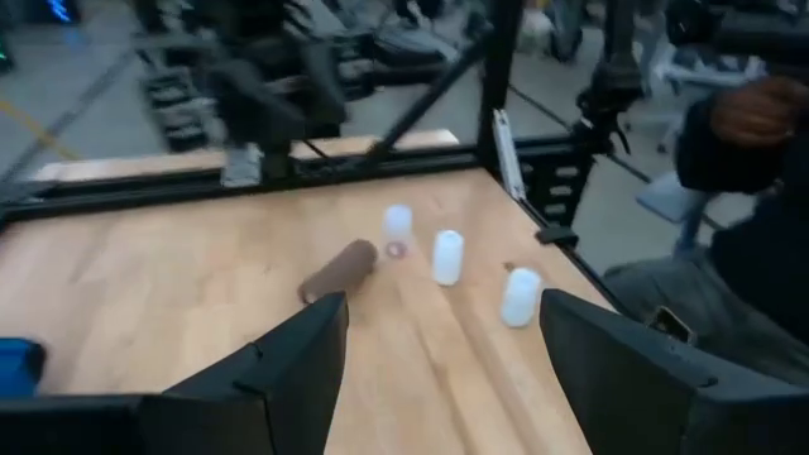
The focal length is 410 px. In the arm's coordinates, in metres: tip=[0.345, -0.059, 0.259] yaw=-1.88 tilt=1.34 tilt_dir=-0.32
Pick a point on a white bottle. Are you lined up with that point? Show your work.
White bottle: pixel (521, 295)
Going straight down, the gripper lands: below the picture
Error right in the picture ≈ 0.112 m
Error up in the picture ≈ 0.237 m
Picture right, in the arm's axes = (cos(yaw), sin(yaw)) = (cos(-1.88), sin(-1.88)) = (-0.304, -0.953)
Picture up, in the arm's axes = (-sin(yaw), cos(yaw)) = (0.953, -0.304)
Move = error right · picture right + error up · picture up = 0.112 · (-0.304, -0.953) + 0.237 · (0.953, -0.304) = (0.192, -0.179) m
Target = tip + move = (0.345, -0.059) + (0.192, -0.179) = (0.537, -0.238) m
Distance to move = √(0.192² + (-0.179)²) = 0.262 m
Lined up (within 0.02 m)? 0.262 ≥ 0.02, so no
